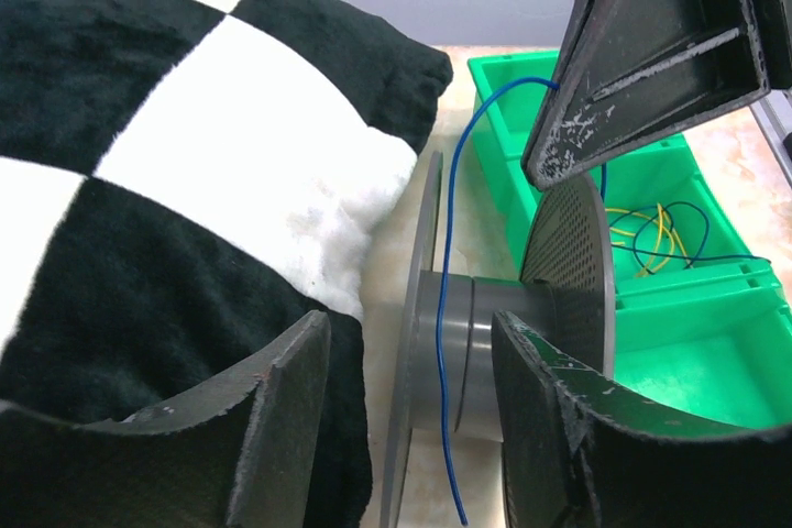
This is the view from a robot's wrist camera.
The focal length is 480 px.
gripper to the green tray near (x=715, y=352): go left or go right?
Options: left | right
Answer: right
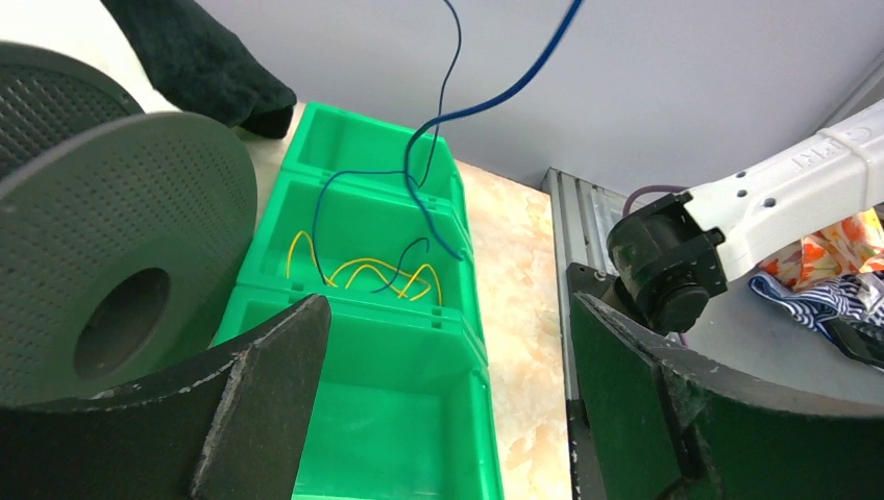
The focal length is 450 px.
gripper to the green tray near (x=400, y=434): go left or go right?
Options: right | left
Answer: left
